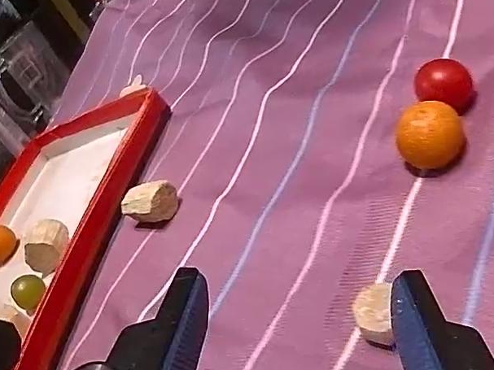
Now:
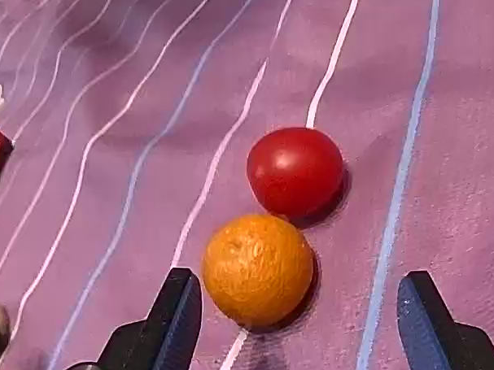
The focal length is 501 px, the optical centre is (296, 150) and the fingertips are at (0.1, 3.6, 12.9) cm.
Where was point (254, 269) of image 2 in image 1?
[436, 123]
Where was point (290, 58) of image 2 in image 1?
[424, 33]
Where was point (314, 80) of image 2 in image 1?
[442, 45]
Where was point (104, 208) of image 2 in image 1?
[287, 133]
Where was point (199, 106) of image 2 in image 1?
[356, 65]
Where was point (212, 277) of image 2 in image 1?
[408, 132]
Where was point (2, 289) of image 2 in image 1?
[189, 200]
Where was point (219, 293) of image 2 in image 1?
[412, 141]
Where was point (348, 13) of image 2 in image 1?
[458, 7]
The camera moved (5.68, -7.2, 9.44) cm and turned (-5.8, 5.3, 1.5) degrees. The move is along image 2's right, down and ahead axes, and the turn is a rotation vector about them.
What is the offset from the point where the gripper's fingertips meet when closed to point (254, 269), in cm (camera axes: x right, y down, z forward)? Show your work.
In image 1: (436, 123)
Lens distortion: small
Corrected for the turn = (436, 123) rotated by (5.8, -5.3, -1.5) degrees = (387, 70)
Shift in y = 70 − 269 = -199 px
Pixels from centre = 70 − 150 = -80 px
Depth = (focal length × move down − pixels from centre × move ahead) / shift = (501 × (-7.2) − (-80) × 9.44) / (-199) = (-3607.2 − (-755.2)) / (-199) = -2852 / (-199) = 14.3 cm
Right of the camera = (x − centre x) × depth / focal length = (254 − 296) × 14.3 / 501 = -1.2 cm
Down from the camera = (y − centre y) × depth / focal length = (269 − 150) × 14.3 / 501 = 3.4 cm
From the fingertips = (right, down, depth) − fingertips = (-1.2, 3.4, 14.3) − (0.1, 3.6, 12.9) = (-1.3, -0.2, 1.4) cm
Between the fingers? maybe
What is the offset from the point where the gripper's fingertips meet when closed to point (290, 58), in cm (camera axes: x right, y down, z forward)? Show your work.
In image 1: (424, 33)
Lens distortion: too large to triangulate
Estimated depth ≈ 23.8 cm
Right of the camera = (x − centre x) × depth / focal length = (290 − 296) × 23.8 / 501 = -0.3 cm
Down from the camera = (y − centre y) × depth / focal length = (58 − 150) × 23.8 / 501 = -4.4 cm
From the fingertips = (right, down, depth) − fingertips = (-0.3, -4.4, 23.8) − (0.1, 3.6, 12.9) = (-0.4, -8.0, 10.9) cm
Between the fingers? no
